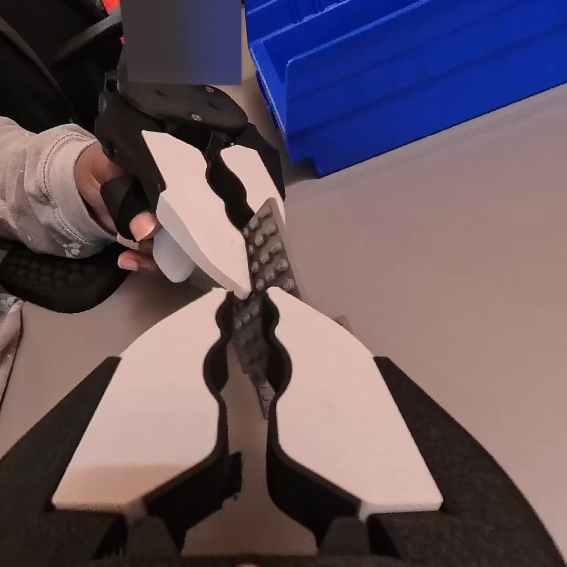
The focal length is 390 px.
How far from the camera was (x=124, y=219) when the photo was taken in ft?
0.599

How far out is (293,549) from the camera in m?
0.174

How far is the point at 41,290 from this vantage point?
0.327 metres

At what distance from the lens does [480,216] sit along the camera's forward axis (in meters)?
0.275

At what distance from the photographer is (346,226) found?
0.303 metres

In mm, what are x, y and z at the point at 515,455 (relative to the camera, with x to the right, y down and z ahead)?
(104, 81, 181)

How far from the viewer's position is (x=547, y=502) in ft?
0.548

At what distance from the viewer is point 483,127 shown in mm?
330

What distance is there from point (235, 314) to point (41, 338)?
0.794 feet

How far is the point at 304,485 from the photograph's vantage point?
0.065 metres

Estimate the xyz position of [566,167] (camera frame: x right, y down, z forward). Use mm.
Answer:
(183, -73, 283)

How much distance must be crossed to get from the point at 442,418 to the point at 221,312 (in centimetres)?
6.3

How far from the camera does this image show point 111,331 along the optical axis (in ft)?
0.976

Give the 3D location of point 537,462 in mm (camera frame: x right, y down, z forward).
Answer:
(112, 82, 178)
